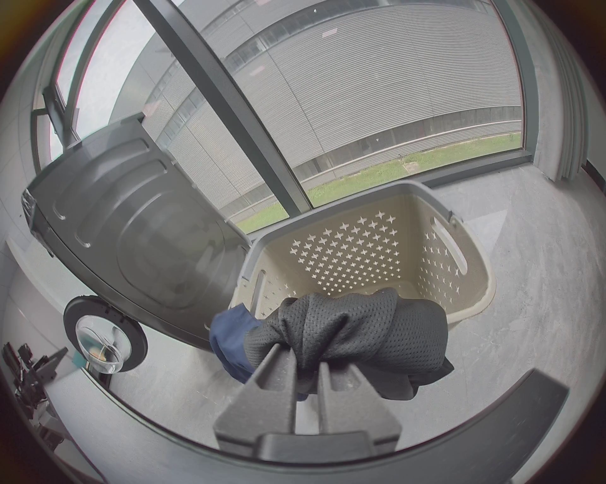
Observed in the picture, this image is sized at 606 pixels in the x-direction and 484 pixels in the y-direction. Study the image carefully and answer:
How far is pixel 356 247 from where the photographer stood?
1.274 ft

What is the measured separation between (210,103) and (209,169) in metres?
0.419

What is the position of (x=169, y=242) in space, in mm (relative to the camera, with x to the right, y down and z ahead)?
(-333, 1, 336)

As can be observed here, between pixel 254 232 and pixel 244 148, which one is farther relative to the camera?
pixel 254 232

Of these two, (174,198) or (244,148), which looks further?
(244,148)

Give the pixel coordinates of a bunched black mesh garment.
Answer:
(354, 328)

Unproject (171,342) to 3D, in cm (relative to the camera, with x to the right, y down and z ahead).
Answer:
(-93.5, 71.4, 84.2)

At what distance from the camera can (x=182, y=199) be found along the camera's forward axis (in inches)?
15.28

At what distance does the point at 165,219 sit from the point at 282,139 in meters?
0.600

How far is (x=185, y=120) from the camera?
0.592 m

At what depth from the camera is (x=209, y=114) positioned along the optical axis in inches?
22.59

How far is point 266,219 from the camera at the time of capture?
3.422 feet

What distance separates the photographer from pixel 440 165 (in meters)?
0.639

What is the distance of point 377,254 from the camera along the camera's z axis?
39.8 centimetres

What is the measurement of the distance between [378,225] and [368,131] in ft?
1.791

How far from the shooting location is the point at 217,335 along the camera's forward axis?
0.201m

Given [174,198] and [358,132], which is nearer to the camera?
[174,198]

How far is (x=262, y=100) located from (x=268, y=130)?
0.138 m
